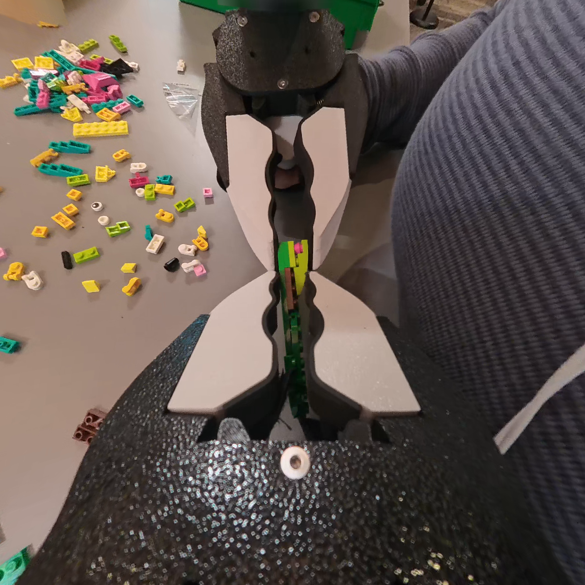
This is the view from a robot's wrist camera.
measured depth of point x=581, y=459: 7 centimetres
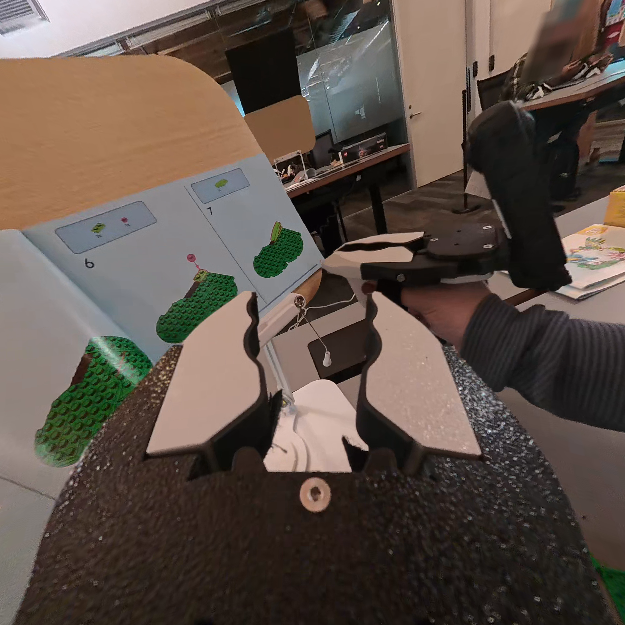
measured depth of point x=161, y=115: 20 centimetres
